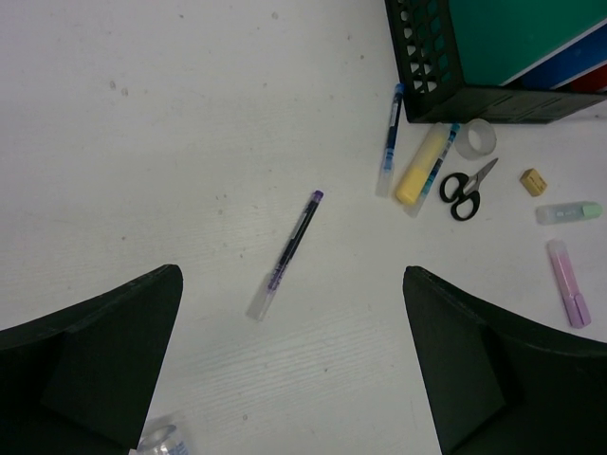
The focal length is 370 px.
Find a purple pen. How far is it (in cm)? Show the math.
Location: (289, 251)
Opposite edges: (252, 318), (316, 190)
Size in the image = sqrt((316 - 252)^2 + (318 - 190)^2) = 143 px
True size ≈ 14.0 cm
Distance = focal length * true size / size in the image = 370 * 14.0 / 143 = 36.2 cm
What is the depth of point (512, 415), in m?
0.071
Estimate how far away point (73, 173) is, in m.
0.304
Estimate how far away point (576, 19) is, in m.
0.304
